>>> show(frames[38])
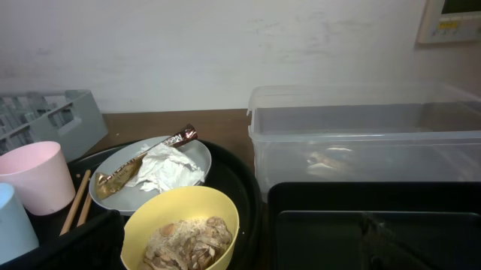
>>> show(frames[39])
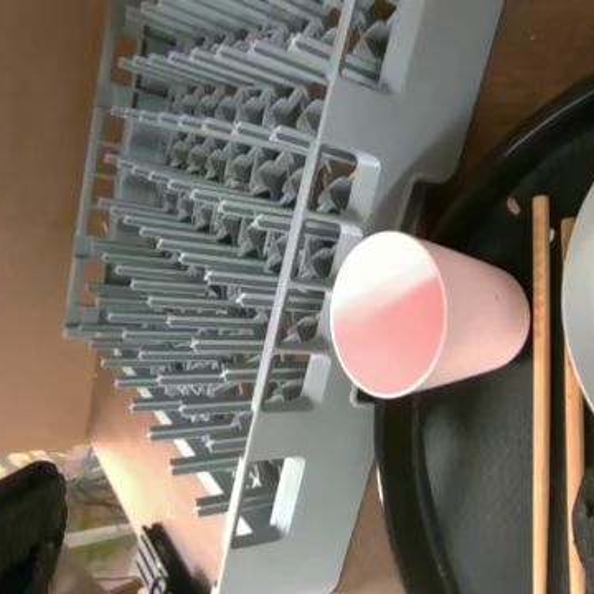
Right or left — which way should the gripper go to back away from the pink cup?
Left
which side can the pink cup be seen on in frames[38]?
Left
